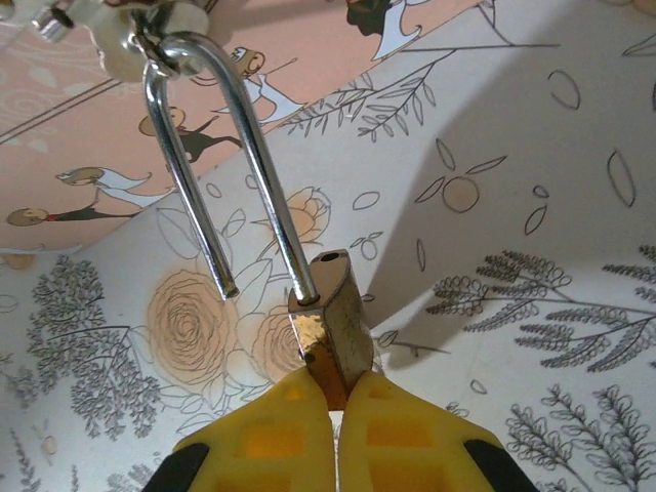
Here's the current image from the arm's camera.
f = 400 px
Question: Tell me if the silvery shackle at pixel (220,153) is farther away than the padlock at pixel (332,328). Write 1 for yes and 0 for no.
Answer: 1

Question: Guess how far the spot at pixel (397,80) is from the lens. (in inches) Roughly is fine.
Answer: 4

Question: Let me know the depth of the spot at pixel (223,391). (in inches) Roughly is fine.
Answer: 5

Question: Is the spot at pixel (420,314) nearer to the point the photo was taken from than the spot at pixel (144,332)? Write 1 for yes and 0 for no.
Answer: 1

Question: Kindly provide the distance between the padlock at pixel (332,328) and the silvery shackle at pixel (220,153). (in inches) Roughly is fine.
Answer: 3

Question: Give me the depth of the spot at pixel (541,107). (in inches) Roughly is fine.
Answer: 4

